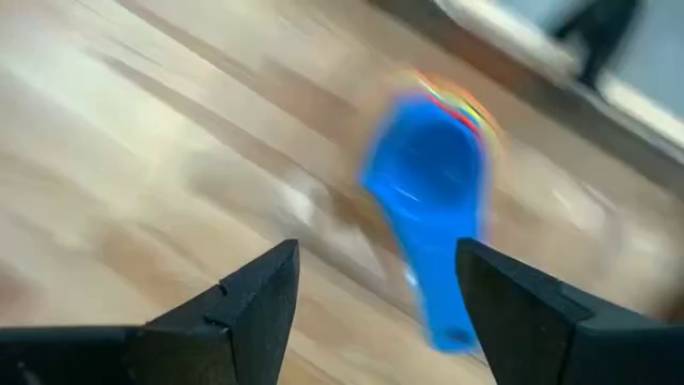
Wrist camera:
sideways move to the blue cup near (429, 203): Right: 4.3 centimetres
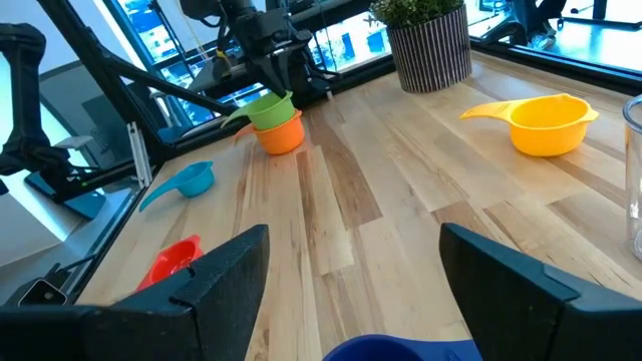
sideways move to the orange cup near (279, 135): Left: 9.0 centimetres
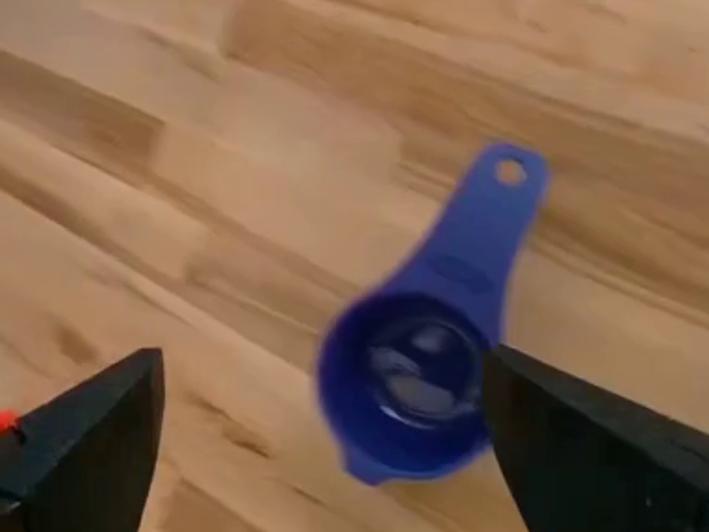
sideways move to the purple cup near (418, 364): Right: 5.2 centimetres
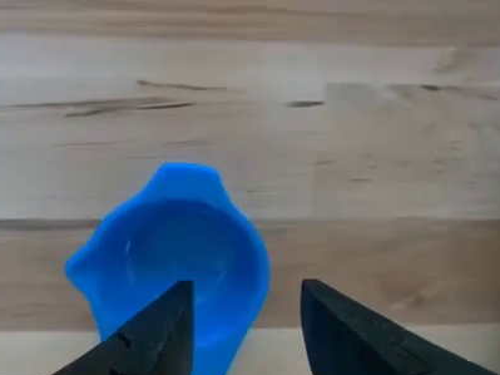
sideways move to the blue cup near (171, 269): Left: 2.5 centimetres
